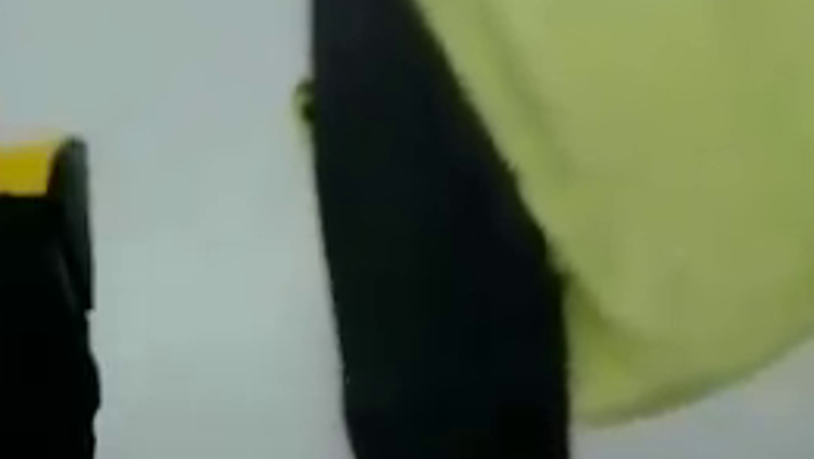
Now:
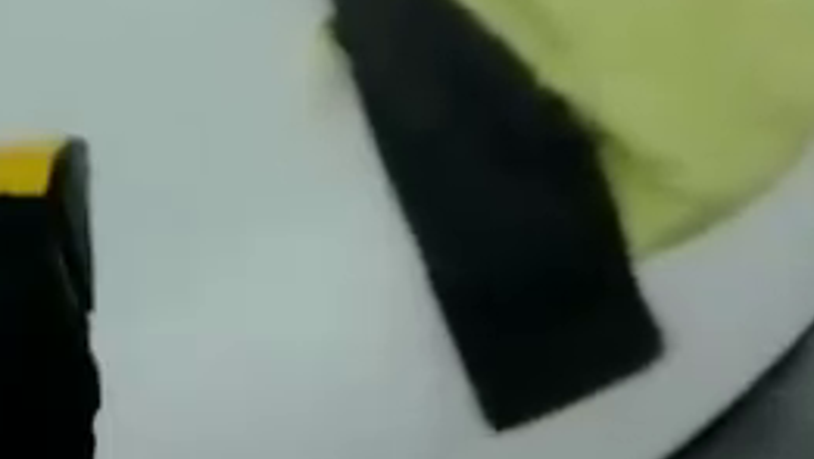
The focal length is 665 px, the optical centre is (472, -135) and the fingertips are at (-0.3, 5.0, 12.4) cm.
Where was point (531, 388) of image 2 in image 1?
out of view
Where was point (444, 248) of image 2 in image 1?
[366, 365]
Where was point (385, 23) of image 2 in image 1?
[360, 96]
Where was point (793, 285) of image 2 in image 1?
out of view
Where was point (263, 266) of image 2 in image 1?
[196, 329]
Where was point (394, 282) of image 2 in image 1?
[312, 383]
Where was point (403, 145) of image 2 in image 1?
[348, 240]
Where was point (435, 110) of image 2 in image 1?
[395, 196]
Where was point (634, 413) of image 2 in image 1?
out of view
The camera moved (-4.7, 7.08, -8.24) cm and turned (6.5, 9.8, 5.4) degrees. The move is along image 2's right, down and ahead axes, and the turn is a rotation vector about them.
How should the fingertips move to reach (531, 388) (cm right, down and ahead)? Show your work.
Match in image 1: out of view, so can't triangulate
Depth ≈ 22.4 cm
Right of the camera ≈ 2.6 cm
Down from the camera ≈ 23.0 cm
From the fingertips = (right, down, depth) − fingertips = (2.6, 23.0, 22.4) − (-0.3, 5.0, 12.4) = (2.9, 18.0, 10.0) cm
Between the fingers? no
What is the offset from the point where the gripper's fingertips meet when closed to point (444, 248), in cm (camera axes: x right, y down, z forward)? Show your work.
Match in image 1: (366, 365)
Lens distortion: too large to triangulate
Depth ≈ 27.2 cm
Right of the camera ≈ -1.3 cm
Down from the camera ≈ 17.8 cm
From the fingertips = (right, down, depth) − fingertips = (-1.3, 17.8, 27.2) − (-0.3, 5.0, 12.4) = (-1.0, 12.8, 14.8) cm
Between the fingers? no
